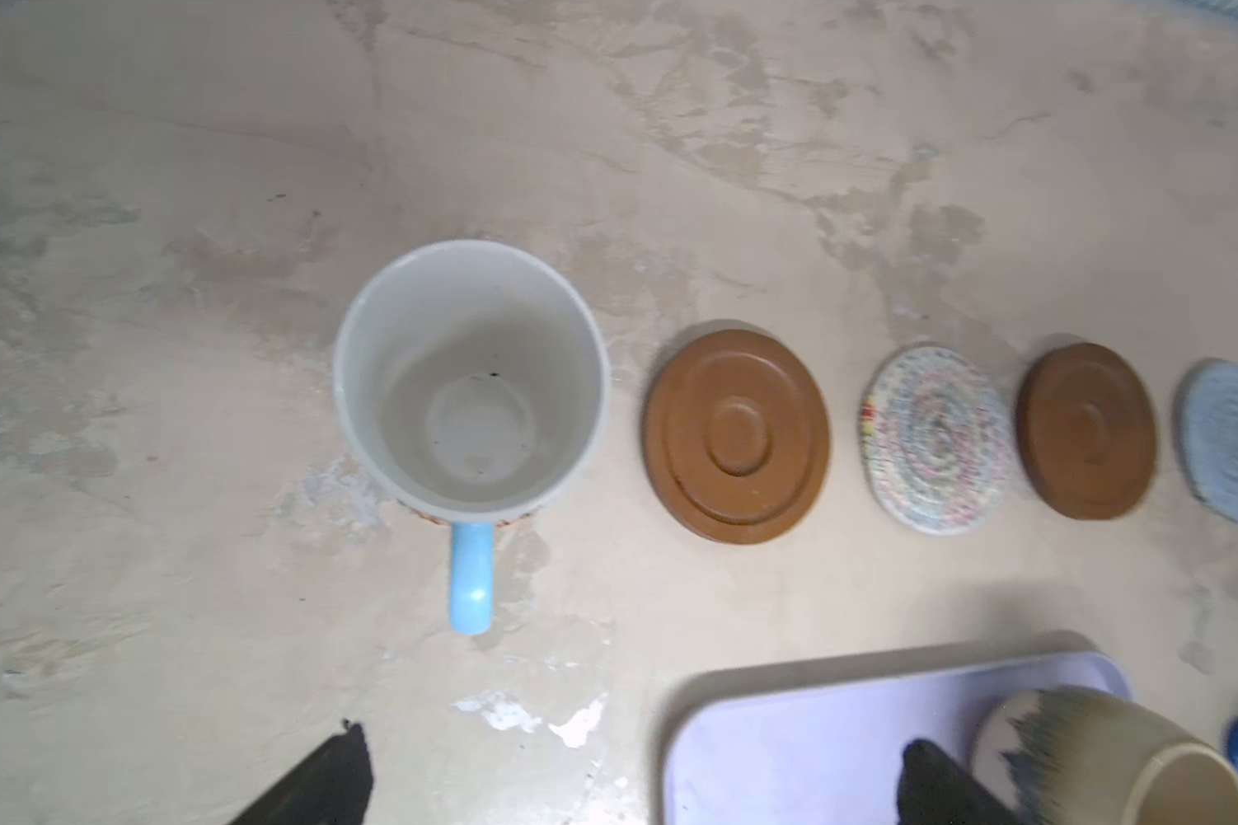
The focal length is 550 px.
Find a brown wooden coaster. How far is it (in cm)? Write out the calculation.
Location: (736, 412)
Endpoints: (736, 330), (736, 543)
Size in the image = 543 − 330 = 213 px
True size ≈ 10.8 cm
Depth = focal length × true size / size in the image = 550 × 10.8 / 213 = 27.9 cm
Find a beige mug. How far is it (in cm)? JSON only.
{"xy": [1132, 796], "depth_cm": 23.0}
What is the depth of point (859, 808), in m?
0.299
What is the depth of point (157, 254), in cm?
25.0
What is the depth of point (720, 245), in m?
0.316
